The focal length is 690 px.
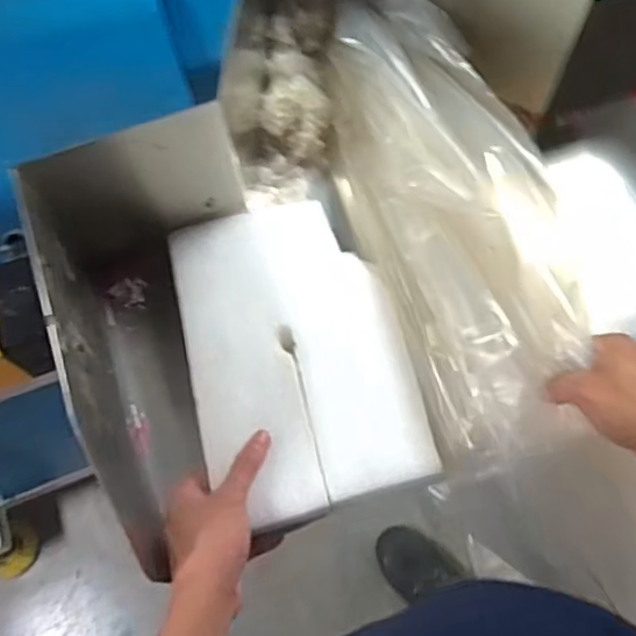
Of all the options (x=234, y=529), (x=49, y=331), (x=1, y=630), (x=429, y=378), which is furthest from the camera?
(x=1, y=630)

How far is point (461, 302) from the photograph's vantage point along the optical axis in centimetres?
63.5

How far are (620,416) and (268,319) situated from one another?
34.3 cm

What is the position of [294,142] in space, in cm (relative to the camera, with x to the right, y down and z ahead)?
(-2.6, -20.5, 78.3)

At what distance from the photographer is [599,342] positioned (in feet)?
1.886

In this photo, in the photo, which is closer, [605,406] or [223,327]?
[605,406]

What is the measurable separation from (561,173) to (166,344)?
2.143 feet

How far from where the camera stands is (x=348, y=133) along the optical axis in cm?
78.3

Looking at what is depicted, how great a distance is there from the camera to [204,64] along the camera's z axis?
64.1 centimetres

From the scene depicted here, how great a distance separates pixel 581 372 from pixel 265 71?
504mm

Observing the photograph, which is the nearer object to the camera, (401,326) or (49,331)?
(49,331)

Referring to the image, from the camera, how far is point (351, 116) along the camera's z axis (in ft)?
2.552

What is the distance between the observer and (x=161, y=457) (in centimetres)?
78.7

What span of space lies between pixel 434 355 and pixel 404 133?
9.84 inches

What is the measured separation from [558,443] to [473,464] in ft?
0.275

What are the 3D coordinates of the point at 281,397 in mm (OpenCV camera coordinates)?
(-31, 70, 671)

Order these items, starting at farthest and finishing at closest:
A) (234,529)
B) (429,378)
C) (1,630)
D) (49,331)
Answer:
(1,630), (429,378), (234,529), (49,331)

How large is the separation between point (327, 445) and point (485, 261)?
0.221m

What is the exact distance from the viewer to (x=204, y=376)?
2.245 ft

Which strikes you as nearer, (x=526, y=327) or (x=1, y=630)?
(x=526, y=327)

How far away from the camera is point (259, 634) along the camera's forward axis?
1508mm

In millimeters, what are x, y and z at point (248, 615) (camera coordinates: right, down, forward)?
(-129, 581, 1503)

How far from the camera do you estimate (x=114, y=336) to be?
2.423ft
